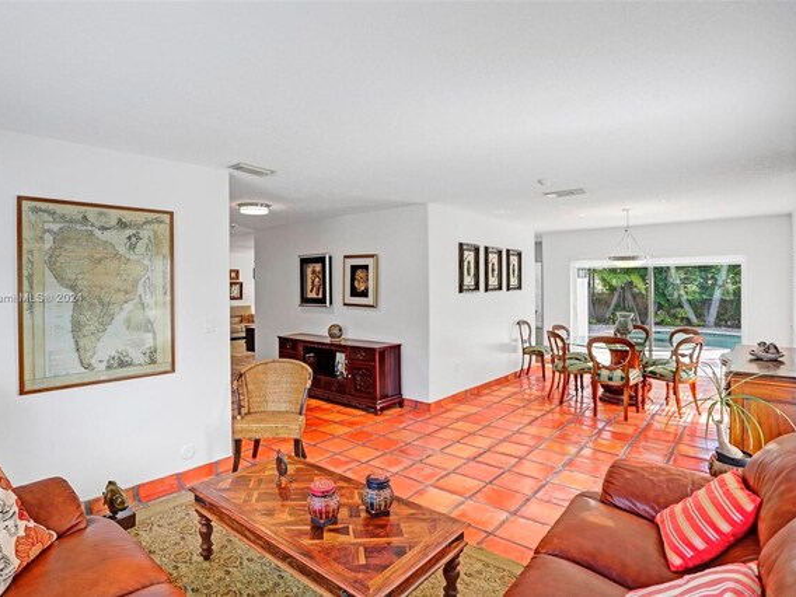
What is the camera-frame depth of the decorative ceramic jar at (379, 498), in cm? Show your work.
Opposite edges: (377, 474), (377, 517)
True size across the line of sight ≈ 18.2 cm
Size in pixels = 517 - 474 = 43 px
Focal length ≈ 460 px
Distance = focal length * true size / size in pixels = 460 * 18.2 / 43 = 194.7 cm
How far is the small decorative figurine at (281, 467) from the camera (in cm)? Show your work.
Opposite edges: (280, 450), (282, 488)
True size across the line of sight ≈ 19.1 cm
Size in pixels = sqrt((282 - 280)^2 + (488 - 450)^2) = 38 px
Distance = focal length * true size / size in pixels = 460 * 19.1 / 38 = 231.2 cm
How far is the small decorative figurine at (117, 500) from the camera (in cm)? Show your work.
Opposite edges: (108, 481), (122, 511)
True size across the line of sight ≈ 19.1 cm
Size in pixels = sqrt((122 - 108)^2 + (511 - 481)^2) = 33 px
Distance = focal length * true size / size in pixels = 460 * 19.1 / 33 = 266.2 cm
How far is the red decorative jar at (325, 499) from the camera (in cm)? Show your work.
Opposite edges: (322, 478), (323, 527)
True size across the line of sight ≈ 20.7 cm
Size in pixels = sqrt((323 - 322)^2 + (527 - 478)^2) = 49 px
Distance = focal length * true size / size in pixels = 460 * 20.7 / 49 = 194.3 cm
